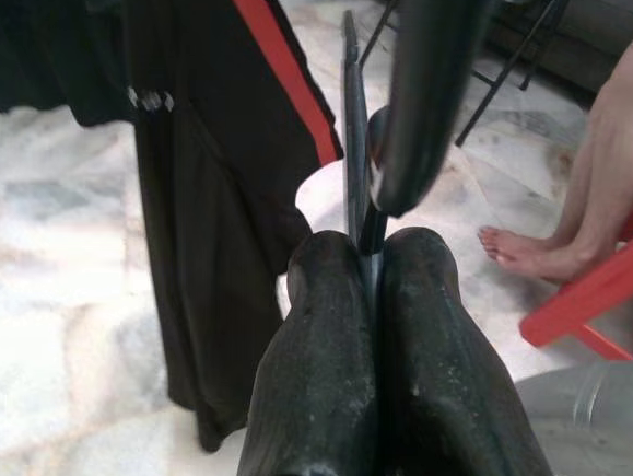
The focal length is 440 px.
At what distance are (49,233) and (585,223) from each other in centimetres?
107.8

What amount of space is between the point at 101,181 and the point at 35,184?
0.140 metres

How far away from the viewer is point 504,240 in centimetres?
99.2

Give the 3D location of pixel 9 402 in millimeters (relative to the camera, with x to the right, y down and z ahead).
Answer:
(-521, 278, 755)

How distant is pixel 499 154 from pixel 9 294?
1230mm

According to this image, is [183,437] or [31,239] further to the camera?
[31,239]

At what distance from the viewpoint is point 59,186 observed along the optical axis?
101.5cm

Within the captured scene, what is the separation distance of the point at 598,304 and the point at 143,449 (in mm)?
833

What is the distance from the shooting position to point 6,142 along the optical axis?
42.34 inches

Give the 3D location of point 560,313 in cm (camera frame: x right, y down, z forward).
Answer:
(47.6, 14.7, 83.7)

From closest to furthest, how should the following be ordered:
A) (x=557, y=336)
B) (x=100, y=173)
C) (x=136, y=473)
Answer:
(x=136, y=473), (x=557, y=336), (x=100, y=173)

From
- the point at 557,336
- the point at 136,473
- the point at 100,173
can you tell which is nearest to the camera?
the point at 136,473

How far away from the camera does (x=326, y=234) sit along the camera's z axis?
0.294 feet

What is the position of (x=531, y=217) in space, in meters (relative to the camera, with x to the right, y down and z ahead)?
(0.561, -0.054, 1.122)

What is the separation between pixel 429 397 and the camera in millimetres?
56

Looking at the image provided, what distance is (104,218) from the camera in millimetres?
980

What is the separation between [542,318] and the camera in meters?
0.876

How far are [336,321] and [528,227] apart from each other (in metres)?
1.169

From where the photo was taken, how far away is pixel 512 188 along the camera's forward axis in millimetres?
1169

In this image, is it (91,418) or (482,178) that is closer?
(91,418)

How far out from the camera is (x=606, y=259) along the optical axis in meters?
0.759

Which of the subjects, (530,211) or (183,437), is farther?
(530,211)
